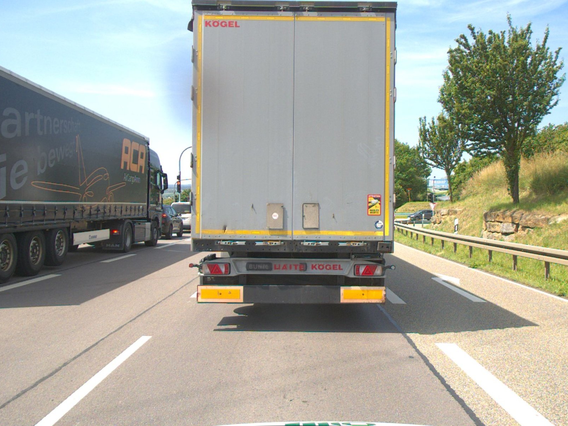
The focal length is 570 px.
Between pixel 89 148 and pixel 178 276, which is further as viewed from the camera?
pixel 89 148

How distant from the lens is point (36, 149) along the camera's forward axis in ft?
40.5

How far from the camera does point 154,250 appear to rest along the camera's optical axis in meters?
21.0

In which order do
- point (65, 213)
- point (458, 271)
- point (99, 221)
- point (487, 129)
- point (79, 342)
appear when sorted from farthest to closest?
point (487, 129)
point (99, 221)
point (458, 271)
point (65, 213)
point (79, 342)

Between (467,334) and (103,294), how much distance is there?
6.26m

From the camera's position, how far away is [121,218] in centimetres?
1848

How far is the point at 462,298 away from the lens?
1025 cm

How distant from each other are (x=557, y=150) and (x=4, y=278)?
25.4 metres

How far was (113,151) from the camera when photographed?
17.7 m

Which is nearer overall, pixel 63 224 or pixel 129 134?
pixel 63 224

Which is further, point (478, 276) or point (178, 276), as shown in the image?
point (478, 276)

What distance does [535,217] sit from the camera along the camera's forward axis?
20.7m

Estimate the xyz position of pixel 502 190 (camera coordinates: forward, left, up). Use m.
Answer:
(29.01, -11.20, 1.10)

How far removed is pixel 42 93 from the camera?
41.4 ft

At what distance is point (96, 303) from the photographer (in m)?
9.36

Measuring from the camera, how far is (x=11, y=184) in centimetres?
1134

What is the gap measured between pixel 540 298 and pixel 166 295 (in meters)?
6.84

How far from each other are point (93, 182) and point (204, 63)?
32.4 ft

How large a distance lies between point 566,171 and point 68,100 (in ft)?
62.2

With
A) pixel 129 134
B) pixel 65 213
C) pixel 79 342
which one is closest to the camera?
pixel 79 342

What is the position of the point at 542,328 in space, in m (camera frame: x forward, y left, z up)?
(7.67, -3.49, -1.49)

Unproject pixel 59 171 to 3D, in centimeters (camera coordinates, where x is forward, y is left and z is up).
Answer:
(1355, 525, 91)

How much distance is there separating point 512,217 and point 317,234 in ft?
56.1
